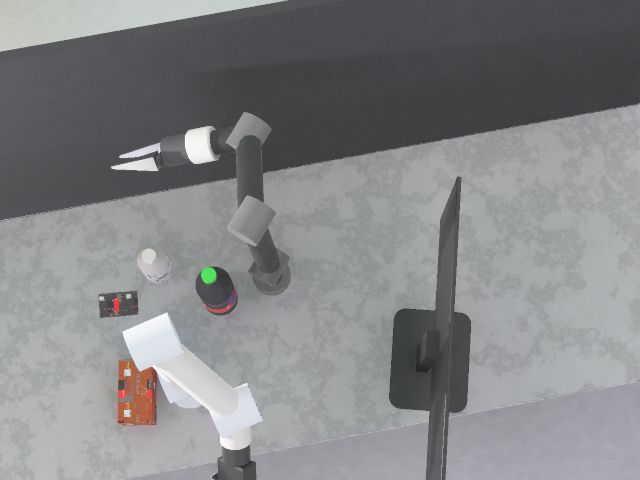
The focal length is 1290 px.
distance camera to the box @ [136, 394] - 2.7 m
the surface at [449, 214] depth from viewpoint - 2.5 m
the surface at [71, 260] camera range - 2.9 m
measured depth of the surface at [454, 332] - 2.8 m
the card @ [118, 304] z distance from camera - 2.8 m
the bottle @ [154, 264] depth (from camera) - 2.7 m
